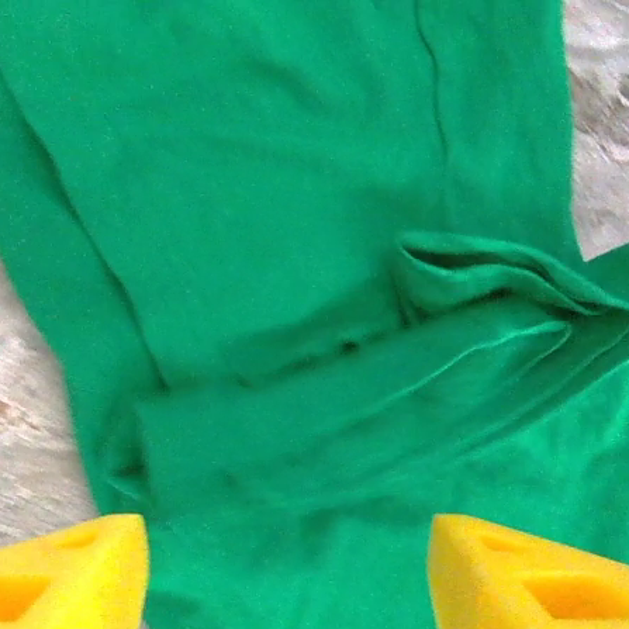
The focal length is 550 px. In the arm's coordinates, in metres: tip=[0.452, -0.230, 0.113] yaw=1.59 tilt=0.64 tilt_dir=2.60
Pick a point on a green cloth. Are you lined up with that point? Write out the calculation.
Green cloth: at (277, 221)
Spot straight below the gripper: (193, 478)
Error right in the picture ≈ 0.029 m
Error up in the picture ≈ 0.081 m
Picture right, in the arm's axes = (cos(yaw), sin(yaw)) = (cos(1.59), sin(1.59)) = (-0.019, 1.000)
Picture up, in the arm's axes = (-sin(yaw), cos(yaw)) = (-1.000, -0.019)
Move = error right × picture right + error up × picture up = 0.029 × (-0.019, 1.000) + 0.081 × (-1.000, -0.019) = (-0.082, 0.027) m
Goal = tip + move = (0.452, -0.230) + (-0.082, 0.027) = (0.370, -0.203) m
Length of the move = √((-0.082)² + 0.027²) = 0.086 m
Lined up (within 0.02 m)? 0.086 ≥ 0.02, so no
